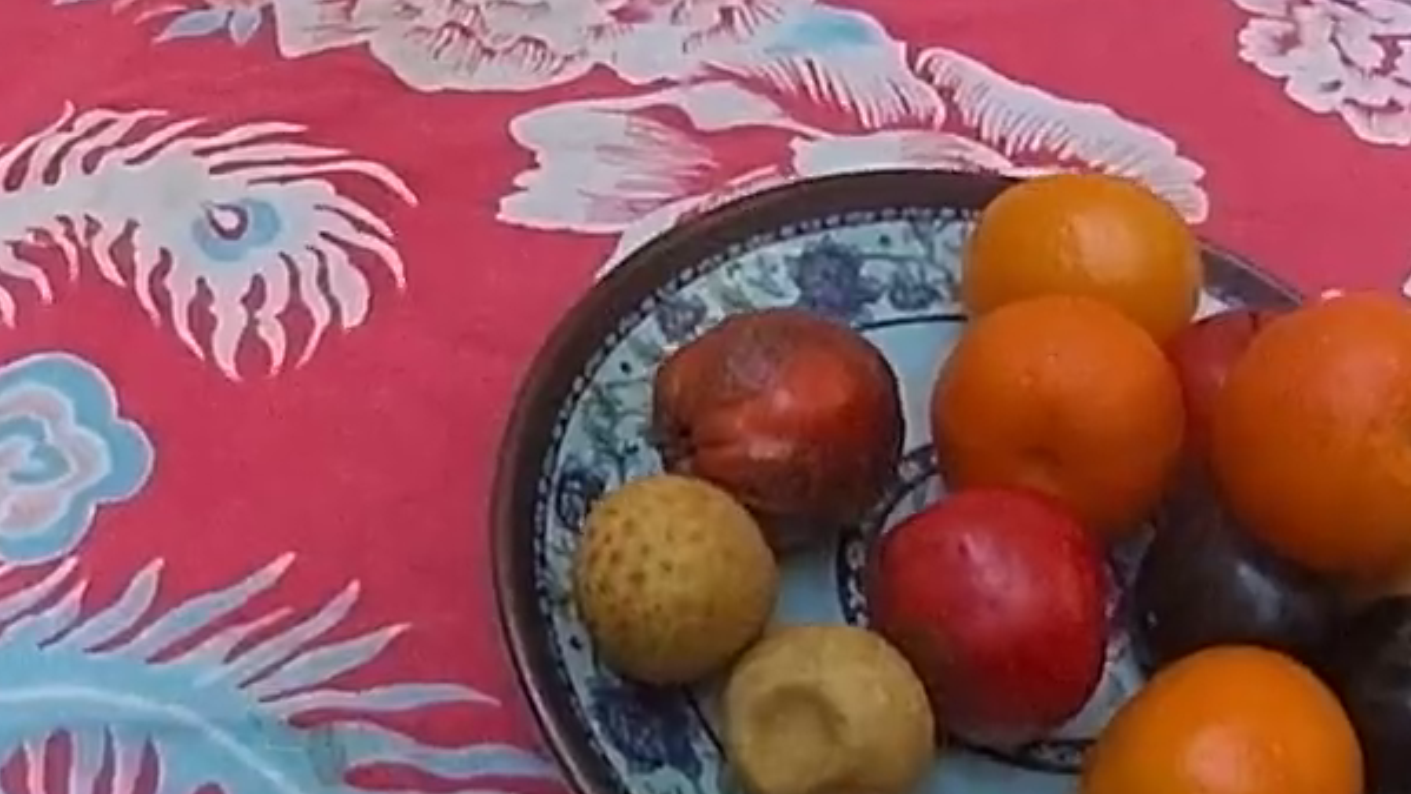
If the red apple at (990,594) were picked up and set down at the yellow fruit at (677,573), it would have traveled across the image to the left.
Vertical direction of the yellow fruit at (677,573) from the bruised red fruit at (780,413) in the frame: down
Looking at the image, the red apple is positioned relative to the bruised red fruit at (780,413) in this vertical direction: down.
